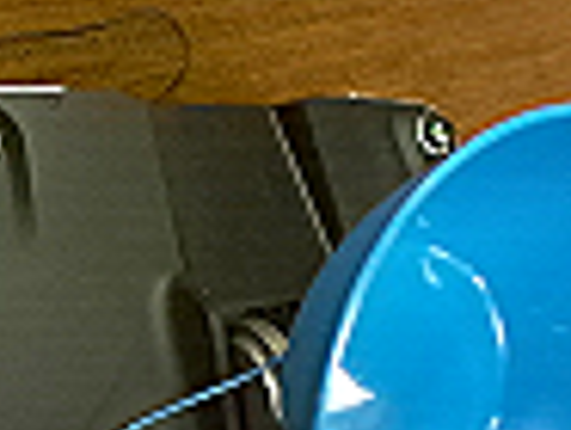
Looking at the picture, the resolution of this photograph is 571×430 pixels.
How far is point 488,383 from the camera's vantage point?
211mm

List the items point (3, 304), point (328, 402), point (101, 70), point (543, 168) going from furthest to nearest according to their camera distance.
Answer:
point (101, 70), point (3, 304), point (543, 168), point (328, 402)

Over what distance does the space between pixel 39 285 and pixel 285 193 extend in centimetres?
30.0

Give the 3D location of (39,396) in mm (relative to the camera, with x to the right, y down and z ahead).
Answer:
(-184, 137, 396)

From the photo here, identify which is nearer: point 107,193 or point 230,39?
point 107,193

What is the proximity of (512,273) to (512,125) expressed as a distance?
0.07 m

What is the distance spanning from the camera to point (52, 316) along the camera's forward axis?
16.60 inches

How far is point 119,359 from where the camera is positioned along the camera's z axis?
0.43 meters

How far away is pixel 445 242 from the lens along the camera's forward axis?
210mm

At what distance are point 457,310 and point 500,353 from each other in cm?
2.0

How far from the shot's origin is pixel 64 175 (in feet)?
1.54

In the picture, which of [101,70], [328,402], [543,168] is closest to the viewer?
[328,402]

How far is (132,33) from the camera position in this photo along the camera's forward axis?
2.505 ft

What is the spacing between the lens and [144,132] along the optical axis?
20.73 inches

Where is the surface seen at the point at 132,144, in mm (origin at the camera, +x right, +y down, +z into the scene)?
(-146, -67, 514)

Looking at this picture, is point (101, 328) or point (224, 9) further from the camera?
point (224, 9)

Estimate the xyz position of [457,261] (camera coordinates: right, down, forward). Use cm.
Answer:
(6.1, 1.7, 21.3)

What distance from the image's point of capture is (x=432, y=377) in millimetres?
212

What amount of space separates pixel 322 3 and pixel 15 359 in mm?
734

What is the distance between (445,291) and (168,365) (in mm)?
294

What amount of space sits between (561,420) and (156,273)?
337 mm

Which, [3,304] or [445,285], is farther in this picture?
[3,304]

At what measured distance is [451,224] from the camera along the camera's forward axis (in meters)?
0.20
